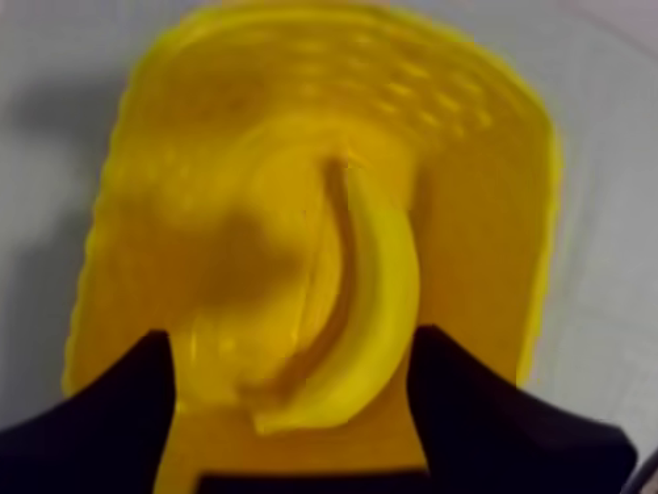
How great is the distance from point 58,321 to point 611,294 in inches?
15.10

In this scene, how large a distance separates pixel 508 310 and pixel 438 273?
7.3 centimetres

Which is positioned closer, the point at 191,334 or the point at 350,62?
the point at 350,62

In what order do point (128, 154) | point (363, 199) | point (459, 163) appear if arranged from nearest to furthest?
point (128, 154) → point (459, 163) → point (363, 199)

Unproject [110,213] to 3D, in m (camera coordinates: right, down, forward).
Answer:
(-0.092, -0.014, 0.202)

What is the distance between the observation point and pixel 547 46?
34.3 centimetres

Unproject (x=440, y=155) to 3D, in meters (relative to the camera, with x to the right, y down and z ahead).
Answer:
(0.064, -0.052, 0.284)

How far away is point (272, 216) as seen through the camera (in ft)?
0.978

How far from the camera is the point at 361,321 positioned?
11.61 inches

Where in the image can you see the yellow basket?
(185,158)

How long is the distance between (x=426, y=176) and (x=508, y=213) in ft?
0.272

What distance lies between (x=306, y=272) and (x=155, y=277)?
9.0 cm

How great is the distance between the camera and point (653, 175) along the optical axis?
0.340m

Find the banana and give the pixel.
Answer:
(381, 289)

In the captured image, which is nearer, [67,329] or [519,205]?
[519,205]

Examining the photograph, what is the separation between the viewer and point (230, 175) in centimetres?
29.3

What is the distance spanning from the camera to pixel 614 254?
0.332 m

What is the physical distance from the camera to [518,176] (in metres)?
0.218

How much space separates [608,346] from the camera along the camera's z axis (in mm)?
324
